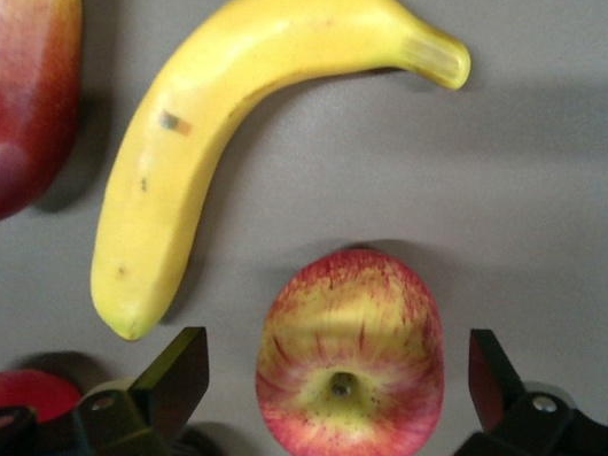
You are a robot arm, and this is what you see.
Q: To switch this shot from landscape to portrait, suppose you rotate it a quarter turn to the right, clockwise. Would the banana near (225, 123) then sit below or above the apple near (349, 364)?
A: Above.
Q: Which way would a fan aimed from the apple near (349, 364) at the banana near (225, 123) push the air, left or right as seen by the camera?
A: Left.
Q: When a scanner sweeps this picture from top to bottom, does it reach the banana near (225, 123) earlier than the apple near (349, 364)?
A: Yes.
